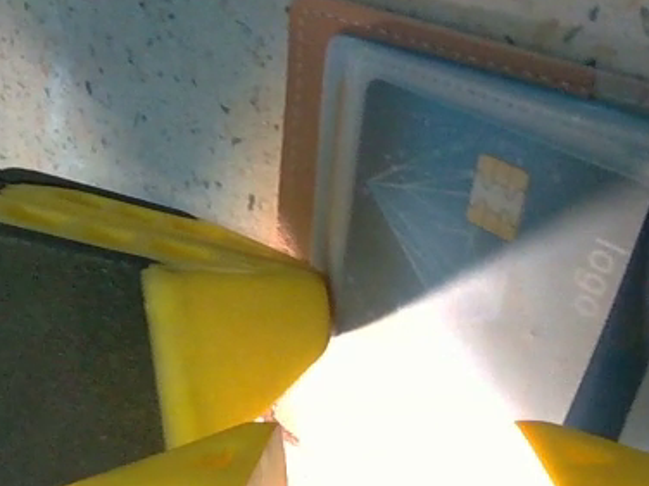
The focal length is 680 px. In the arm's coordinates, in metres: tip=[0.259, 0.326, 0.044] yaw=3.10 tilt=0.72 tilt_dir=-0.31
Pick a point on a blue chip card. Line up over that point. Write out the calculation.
Blue chip card: at (522, 252)
Going straight down, the gripper lands at: (481, 390)
Offset right in the picture ≈ 0.007 m
Offset up in the picture ≈ 0.025 m
Picture right, in the arm's axes = (cos(yaw), sin(yaw)) = (cos(3.10), sin(3.10)) = (-0.999, 0.042)
Picture up, in the arm's axes = (-sin(yaw), cos(yaw)) = (-0.042, -0.999)
Move = offset right × picture right + offset up × picture up = 0.007 × (-0.999, 0.042) + 0.025 × (-0.042, -0.999) = (-0.008, -0.025) m
Goal = tip + move = (0.259, 0.326) + (-0.008, -0.025) = (0.251, 0.301) m
Length of the move = √((-0.008)² + (-0.025)²) = 0.026 m
Lined up before the move (within 0.02 m)? 0.026 ≥ 0.02, so no
